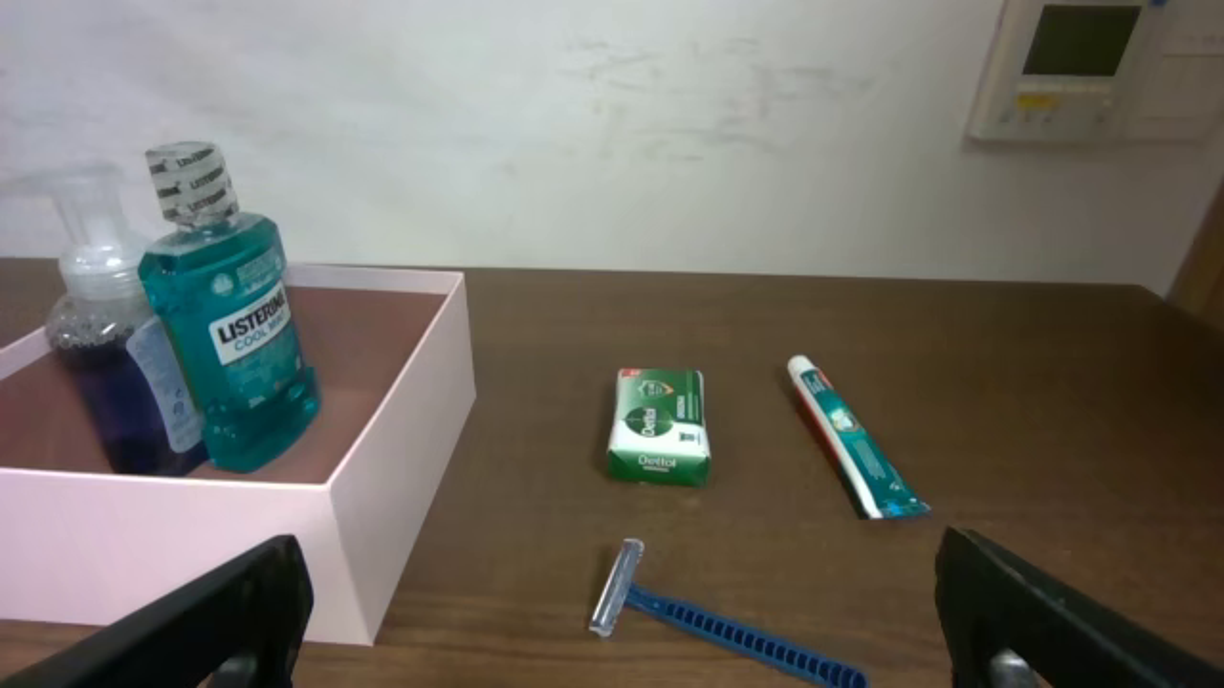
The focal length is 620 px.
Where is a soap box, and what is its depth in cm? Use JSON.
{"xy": [656, 442], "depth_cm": 34.6}
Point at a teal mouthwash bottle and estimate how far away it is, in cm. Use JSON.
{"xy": [211, 266], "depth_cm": 30.1}
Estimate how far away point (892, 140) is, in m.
0.561
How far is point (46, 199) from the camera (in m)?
0.603
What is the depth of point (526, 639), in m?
0.268
